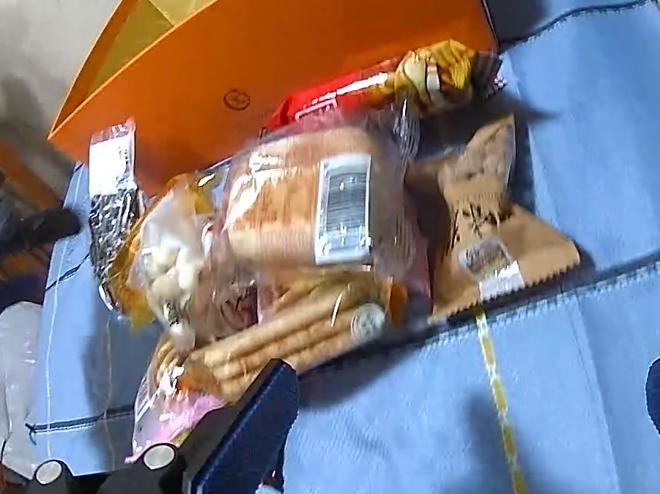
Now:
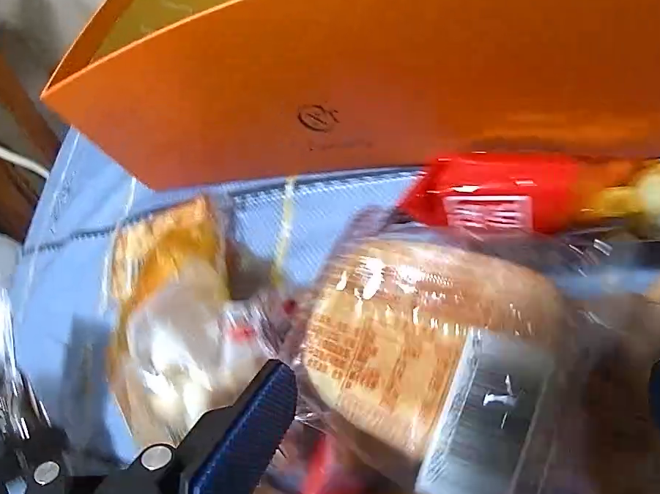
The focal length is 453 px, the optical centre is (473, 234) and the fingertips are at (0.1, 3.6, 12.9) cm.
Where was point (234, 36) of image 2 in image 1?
[171, 59]
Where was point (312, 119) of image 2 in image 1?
[233, 101]
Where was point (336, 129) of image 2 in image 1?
[250, 103]
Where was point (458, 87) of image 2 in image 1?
[313, 47]
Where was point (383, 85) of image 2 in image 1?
[267, 62]
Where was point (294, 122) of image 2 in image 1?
[222, 107]
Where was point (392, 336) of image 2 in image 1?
[279, 188]
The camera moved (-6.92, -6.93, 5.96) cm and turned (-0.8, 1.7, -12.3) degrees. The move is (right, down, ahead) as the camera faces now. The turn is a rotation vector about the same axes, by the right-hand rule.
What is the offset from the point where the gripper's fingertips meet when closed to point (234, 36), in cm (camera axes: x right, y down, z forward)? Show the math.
Match in image 1: (171, 59)
Lens distortion: too large to triangulate
Estimated depth: about 13.8 cm
Right of the camera: about -8.8 cm
Down from the camera: about -7.3 cm
From the fingertips = (right, down, depth) - fingertips = (-8.8, -7.3, 13.8) - (0.1, 3.6, 12.9) = (-8.9, -10.9, 0.9) cm
Would closing now pinch that exact spot? no
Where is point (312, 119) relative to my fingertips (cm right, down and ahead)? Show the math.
Match in image 1: (233, 101)
Lens distortion: too large to triangulate
Estimated depth: about 18.6 cm
Right of the camera: about -7.1 cm
Down from the camera: about -5.1 cm
From the fingertips = (right, down, depth) - fingertips = (-7.1, -5.1, 18.6) - (0.1, 3.6, 12.9) = (-7.2, -8.7, 5.7) cm
Would closing now pinch that exact spot? no
